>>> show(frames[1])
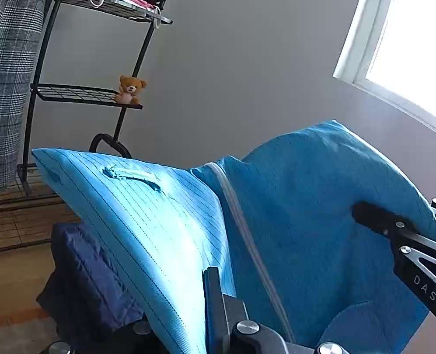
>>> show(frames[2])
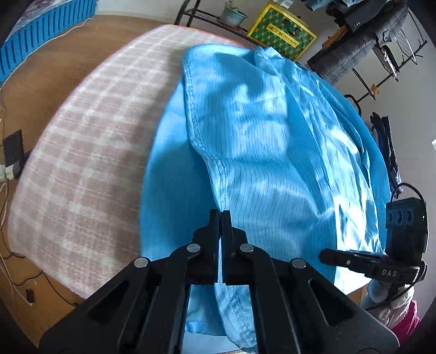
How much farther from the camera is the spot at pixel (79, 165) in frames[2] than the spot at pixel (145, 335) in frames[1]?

70 mm.

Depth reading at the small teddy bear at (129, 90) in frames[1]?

856 mm.

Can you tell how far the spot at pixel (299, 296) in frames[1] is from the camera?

195 mm.

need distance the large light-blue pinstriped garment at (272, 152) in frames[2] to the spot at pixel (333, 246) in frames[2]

159 mm.

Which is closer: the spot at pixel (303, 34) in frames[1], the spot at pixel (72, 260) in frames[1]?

The spot at pixel (72, 260) in frames[1].

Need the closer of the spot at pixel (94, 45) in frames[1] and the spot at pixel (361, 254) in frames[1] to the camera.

The spot at pixel (361, 254) in frames[1].

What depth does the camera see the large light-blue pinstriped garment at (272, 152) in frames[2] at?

227 mm.

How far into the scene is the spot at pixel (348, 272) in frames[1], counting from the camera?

190 mm.

